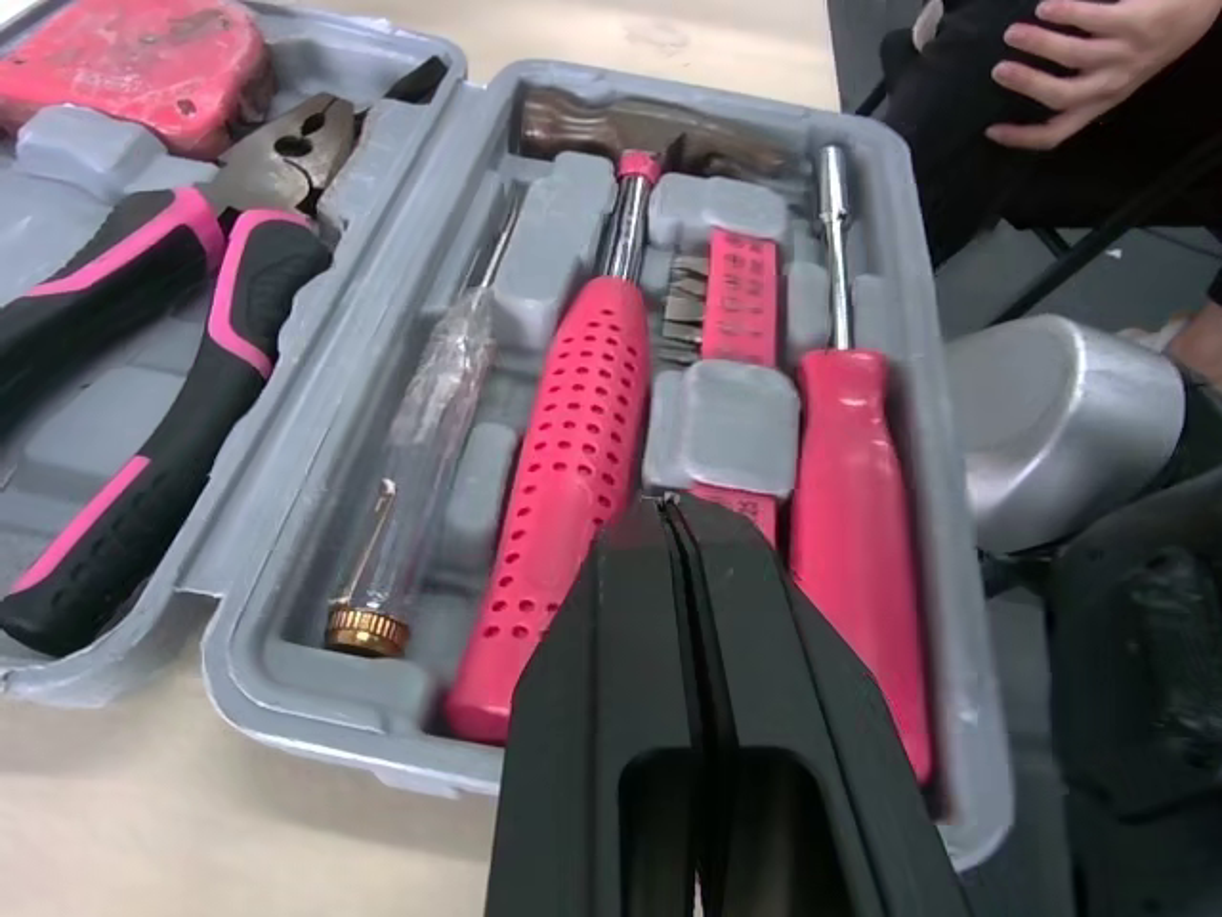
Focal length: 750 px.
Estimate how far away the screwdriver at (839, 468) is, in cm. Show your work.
Actual span ≈ 2.0 cm
Edges: (797, 474), (899, 462)
Span in pixels = √((899 − 797)² + (474 − 462)²) = 103 px
Distance = focal length × actual span ÷ span in pixels = 750 × 2.0 ÷ 103 = 14.6 cm
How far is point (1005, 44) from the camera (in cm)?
61.9
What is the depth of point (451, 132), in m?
0.195
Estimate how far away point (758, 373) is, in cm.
15.4
